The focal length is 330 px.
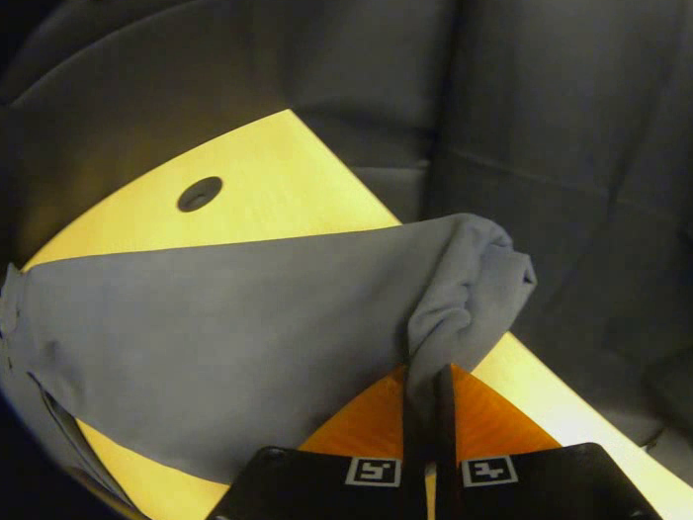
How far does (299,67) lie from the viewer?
1.109 feet

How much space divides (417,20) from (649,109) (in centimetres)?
33.0

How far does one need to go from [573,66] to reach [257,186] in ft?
1.297

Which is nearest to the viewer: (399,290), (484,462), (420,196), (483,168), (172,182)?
(484,462)

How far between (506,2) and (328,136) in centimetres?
33.2

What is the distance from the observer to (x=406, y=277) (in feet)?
0.601

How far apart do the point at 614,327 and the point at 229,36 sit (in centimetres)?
77.4

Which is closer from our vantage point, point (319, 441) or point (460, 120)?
point (319, 441)

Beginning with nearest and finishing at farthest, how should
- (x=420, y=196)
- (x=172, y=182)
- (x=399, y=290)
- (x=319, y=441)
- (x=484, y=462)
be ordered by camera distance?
(x=484, y=462) < (x=319, y=441) < (x=399, y=290) < (x=172, y=182) < (x=420, y=196)

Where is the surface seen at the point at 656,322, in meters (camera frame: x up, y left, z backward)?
(-0.141, -0.512, -0.337)

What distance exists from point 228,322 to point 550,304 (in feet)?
1.770

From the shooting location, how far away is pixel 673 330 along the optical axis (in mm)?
308

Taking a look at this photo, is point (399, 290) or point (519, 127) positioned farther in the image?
point (519, 127)

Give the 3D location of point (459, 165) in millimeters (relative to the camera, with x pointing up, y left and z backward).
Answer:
(166, -170, -448)

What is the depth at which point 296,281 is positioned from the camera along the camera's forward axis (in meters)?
0.206

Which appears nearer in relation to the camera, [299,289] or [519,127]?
[299,289]

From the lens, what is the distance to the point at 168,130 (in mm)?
326

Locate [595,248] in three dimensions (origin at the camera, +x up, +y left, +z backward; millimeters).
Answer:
(13, -376, -376)

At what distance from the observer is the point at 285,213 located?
272 mm

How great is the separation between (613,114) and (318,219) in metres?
0.378

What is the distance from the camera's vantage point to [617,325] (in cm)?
40.7

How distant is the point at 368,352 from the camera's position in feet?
0.549

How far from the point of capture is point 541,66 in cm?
26.1
